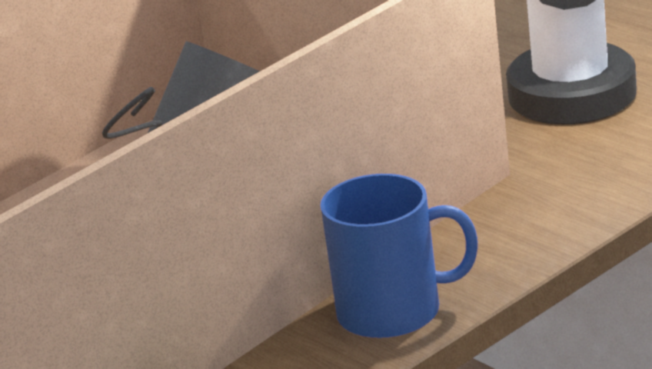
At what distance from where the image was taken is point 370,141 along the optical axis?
156.5cm

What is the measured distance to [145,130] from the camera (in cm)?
189.5

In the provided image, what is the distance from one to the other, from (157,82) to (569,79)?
0.421 m

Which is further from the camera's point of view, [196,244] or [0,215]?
[196,244]

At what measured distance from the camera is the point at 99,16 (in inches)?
72.09

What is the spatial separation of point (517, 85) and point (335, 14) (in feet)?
0.621

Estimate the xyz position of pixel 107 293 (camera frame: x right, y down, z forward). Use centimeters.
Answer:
(-16.2, 8.0, 138.7)

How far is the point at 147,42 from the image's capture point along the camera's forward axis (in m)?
1.885

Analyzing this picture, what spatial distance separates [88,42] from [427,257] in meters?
0.494

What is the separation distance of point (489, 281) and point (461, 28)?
8.77 inches

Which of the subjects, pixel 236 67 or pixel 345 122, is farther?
pixel 236 67

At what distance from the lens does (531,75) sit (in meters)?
1.819

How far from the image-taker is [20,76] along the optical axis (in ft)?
5.832

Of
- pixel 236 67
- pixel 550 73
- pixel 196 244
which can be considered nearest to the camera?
pixel 196 244

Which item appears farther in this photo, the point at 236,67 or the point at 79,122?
the point at 79,122

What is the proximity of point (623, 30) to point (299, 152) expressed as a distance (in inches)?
23.10

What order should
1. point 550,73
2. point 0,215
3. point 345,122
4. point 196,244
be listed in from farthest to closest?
point 550,73 > point 345,122 > point 196,244 > point 0,215

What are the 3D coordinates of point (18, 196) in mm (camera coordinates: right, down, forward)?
(-295, 11, 1803)

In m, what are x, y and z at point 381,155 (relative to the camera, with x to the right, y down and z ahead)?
(0.047, -0.024, 1.580)

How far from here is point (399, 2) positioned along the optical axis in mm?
1548

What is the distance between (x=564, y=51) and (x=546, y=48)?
0.019 m

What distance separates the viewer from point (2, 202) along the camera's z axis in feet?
5.892

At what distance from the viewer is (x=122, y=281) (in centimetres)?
139.5
